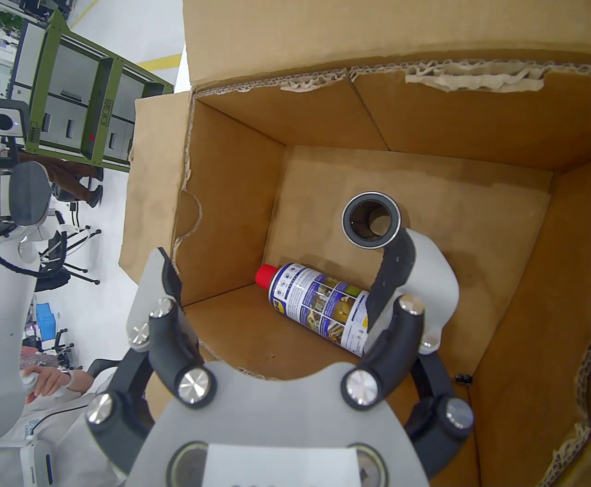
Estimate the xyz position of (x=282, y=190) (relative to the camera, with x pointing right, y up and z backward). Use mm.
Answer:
(-8, 63, -324)

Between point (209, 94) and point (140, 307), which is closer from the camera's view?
point (140, 307)

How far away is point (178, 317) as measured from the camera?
0.080 m

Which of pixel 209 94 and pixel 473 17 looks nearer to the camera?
pixel 473 17

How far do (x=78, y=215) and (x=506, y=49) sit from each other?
3479 mm

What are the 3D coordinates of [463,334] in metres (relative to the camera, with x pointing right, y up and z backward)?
(0.177, -0.102, -0.209)

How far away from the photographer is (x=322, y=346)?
9.06 inches

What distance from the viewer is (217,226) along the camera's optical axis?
0.842 feet

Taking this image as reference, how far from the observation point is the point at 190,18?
16.5cm

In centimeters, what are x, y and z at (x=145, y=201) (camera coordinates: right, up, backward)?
(-16.3, 3.7, -24.9)

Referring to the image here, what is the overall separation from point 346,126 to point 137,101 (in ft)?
0.827

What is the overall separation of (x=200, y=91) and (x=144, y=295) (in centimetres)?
18.4

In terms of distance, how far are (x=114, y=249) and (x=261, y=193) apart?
2261mm

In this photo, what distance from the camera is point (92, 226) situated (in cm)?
225.5

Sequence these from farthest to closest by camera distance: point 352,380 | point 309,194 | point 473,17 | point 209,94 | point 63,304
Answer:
1. point 63,304
2. point 309,194
3. point 209,94
4. point 473,17
5. point 352,380

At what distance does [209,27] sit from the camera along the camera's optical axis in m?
0.158

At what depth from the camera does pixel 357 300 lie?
0.714 feet

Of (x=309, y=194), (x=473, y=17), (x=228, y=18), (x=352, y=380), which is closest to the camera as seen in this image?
(x=352, y=380)

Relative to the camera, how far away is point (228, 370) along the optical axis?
61 mm

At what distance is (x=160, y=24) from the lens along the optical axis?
1.698m

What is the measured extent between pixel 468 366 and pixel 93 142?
5.464ft

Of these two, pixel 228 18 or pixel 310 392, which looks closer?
pixel 310 392

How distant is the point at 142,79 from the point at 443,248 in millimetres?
1655
